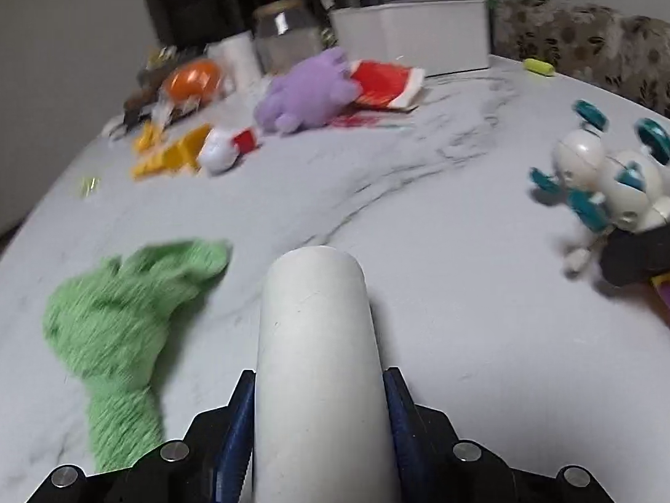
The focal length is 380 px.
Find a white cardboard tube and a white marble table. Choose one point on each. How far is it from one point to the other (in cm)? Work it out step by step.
White cardboard tube: pixel (317, 396), depth ≈ 9.2 cm
White marble table: pixel (443, 273), depth ≈ 16.5 cm
Gap across the image ≈ 6.6 cm
Depth gap = 16.5 - 9.2 = 7.3 cm
Total distance = √(gap across the image² + depth gap²) = √(6.6² + 7.3²) = 9.8 cm
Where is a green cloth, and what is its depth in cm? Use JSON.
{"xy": [117, 316], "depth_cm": 13.6}
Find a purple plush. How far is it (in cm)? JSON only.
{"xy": [302, 95], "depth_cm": 31.1}
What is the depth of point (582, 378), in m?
0.111
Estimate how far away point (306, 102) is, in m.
0.315
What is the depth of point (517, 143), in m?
0.246
